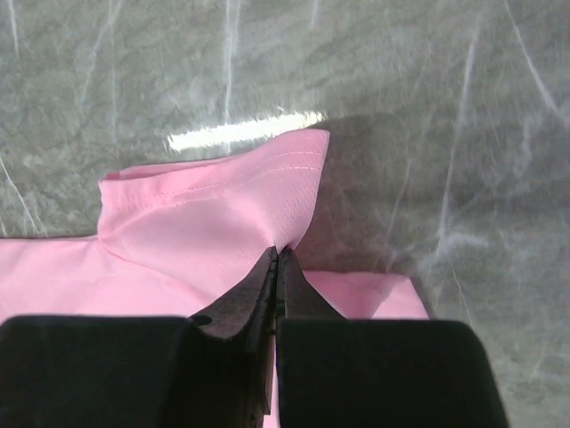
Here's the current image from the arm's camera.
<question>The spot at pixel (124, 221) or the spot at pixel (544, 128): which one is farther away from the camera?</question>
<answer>spot at pixel (124, 221)</answer>
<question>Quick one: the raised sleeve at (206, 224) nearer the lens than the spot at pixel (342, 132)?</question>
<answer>No</answer>
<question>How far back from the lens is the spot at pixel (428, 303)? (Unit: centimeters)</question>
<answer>18.3</answer>
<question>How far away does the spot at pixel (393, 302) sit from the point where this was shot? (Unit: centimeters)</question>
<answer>18.6</answer>
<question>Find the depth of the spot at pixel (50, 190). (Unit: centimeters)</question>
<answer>24.5</answer>
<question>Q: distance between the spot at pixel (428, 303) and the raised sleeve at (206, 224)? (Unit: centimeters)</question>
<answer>12.9</answer>
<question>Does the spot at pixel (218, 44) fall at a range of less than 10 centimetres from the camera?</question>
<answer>No</answer>
